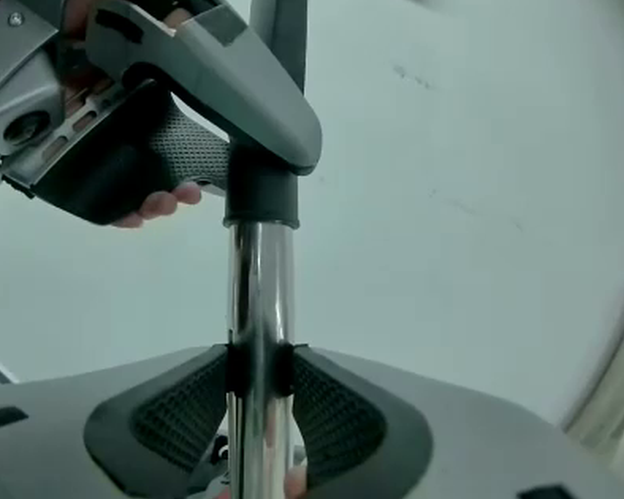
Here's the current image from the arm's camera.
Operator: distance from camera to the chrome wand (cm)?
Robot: Its depth is about 10.4 cm.
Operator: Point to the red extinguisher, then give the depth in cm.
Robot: I can't tell, because I don't see any red extinguisher.
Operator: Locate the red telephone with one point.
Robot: I'd need a view that shows the red telephone, and this one doesn't.
